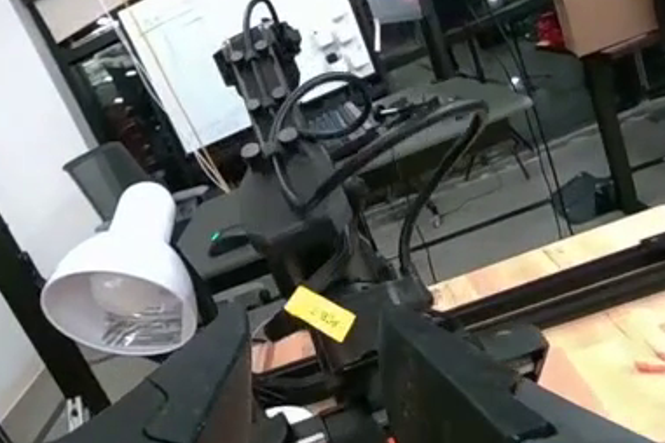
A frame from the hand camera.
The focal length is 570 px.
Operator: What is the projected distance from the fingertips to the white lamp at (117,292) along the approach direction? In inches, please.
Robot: 13.5
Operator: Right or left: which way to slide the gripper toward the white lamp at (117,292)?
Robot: left
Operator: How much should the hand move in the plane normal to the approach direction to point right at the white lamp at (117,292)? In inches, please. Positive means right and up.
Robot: [-5.7, -6.5]
